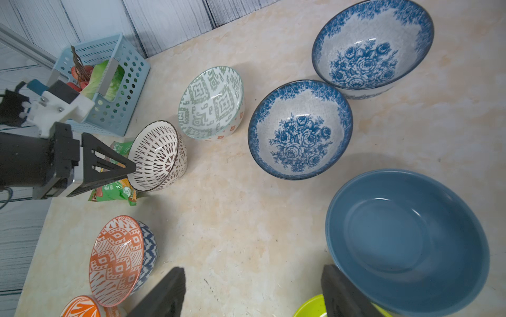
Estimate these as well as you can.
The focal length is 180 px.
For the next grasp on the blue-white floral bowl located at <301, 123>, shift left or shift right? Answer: right
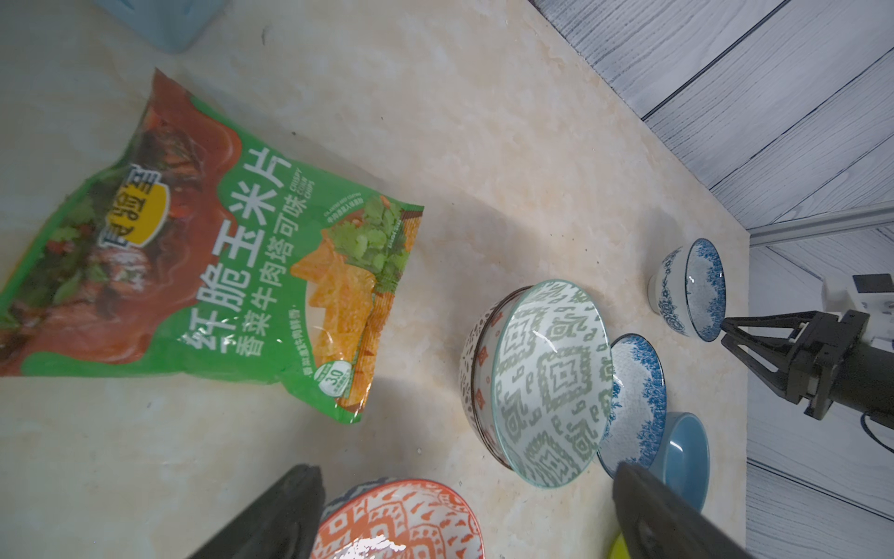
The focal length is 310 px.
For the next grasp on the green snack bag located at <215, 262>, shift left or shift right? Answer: left
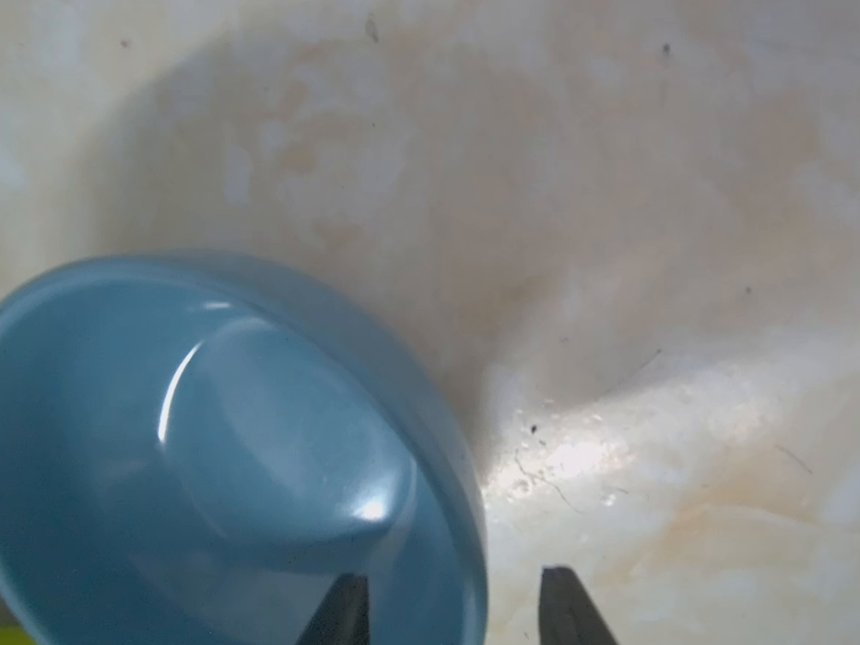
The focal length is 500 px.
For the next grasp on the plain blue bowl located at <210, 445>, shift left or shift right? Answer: left
